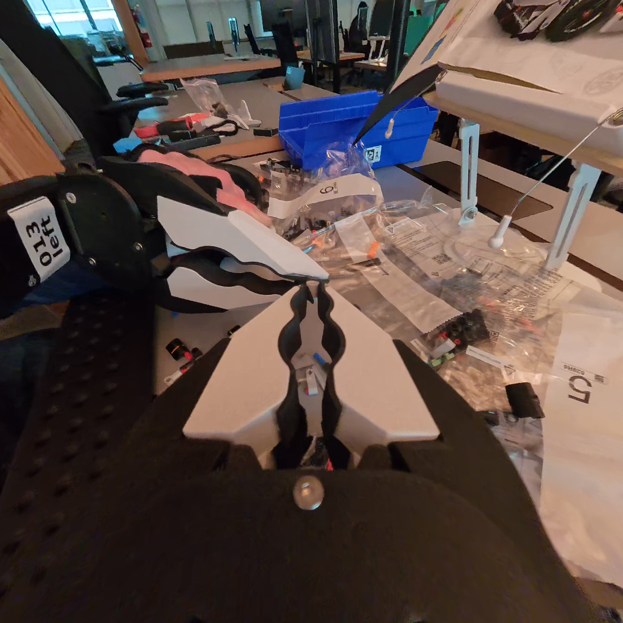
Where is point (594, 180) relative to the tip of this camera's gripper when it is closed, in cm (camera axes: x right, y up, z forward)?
(22.7, 9.0, 5.8)

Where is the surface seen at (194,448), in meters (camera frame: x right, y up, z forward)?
(-0.027, -0.032, 0.060)

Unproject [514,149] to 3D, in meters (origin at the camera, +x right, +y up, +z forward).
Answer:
(1.402, 1.119, 1.805)

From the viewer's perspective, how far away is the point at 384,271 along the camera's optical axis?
32.4cm

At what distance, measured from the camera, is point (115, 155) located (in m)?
1.09

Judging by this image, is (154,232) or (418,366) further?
(154,232)

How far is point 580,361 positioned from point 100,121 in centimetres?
153.9

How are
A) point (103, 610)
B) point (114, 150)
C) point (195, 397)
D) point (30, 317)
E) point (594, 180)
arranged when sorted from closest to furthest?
point (103, 610)
point (195, 397)
point (594, 180)
point (30, 317)
point (114, 150)

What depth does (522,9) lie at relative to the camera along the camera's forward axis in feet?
0.73

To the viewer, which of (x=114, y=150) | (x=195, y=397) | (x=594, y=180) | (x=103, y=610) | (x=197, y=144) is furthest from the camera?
(x=114, y=150)

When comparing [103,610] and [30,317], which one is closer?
[103,610]

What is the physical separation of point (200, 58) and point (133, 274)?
8.455 feet

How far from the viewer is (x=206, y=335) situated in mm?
289

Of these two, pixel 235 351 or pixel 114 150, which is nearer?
pixel 235 351

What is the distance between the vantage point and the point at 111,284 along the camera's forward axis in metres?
0.18

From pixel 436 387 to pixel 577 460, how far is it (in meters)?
0.15

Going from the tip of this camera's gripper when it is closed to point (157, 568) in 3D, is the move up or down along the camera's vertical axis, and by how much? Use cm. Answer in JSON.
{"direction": "down", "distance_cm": 5.5}

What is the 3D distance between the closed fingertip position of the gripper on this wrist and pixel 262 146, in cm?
68.0

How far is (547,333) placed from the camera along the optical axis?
211 millimetres

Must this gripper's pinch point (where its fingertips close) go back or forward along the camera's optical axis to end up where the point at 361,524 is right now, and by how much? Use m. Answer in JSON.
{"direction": "back", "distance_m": 0.107}

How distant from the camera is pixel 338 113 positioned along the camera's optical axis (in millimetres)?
645

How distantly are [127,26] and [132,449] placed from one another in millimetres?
5224

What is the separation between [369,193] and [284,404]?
373mm

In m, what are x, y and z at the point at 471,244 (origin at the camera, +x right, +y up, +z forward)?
(0.209, 0.087, 0.340)

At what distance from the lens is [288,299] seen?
0.12 metres

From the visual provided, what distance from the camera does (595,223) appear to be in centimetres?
38.7

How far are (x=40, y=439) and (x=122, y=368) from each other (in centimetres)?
7.0
